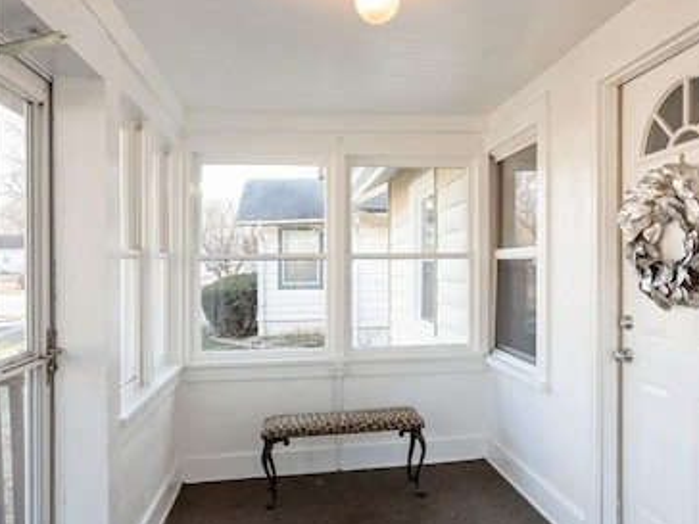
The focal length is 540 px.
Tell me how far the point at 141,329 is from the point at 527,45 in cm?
229

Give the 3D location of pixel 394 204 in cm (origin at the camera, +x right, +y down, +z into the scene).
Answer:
(32, -39, 381)

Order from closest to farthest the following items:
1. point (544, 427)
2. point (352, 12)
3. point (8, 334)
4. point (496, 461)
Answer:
1. point (8, 334)
2. point (352, 12)
3. point (544, 427)
4. point (496, 461)

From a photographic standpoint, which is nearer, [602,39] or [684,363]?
[684,363]

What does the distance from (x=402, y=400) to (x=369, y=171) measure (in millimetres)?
1550

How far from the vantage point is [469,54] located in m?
2.62

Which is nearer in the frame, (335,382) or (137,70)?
(137,70)

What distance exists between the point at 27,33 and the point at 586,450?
2.63 m

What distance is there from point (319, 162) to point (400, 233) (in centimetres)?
72

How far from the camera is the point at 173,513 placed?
2.96 metres

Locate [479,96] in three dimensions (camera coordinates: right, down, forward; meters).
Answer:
(0.78, -0.97, 3.26)

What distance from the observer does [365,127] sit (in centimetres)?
360

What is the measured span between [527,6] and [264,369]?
2.47 metres

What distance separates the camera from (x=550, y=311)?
2.77 metres

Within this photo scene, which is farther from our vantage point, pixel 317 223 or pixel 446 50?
pixel 317 223

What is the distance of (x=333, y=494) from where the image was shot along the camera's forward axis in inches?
124

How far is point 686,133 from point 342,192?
2064 millimetres

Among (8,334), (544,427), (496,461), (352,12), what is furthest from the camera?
(496,461)

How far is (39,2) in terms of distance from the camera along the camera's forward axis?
1.62 metres

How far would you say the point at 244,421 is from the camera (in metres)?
3.45

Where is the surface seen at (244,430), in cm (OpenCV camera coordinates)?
(-65, 108, 345)

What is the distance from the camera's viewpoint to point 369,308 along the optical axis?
144 inches

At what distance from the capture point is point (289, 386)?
138 inches
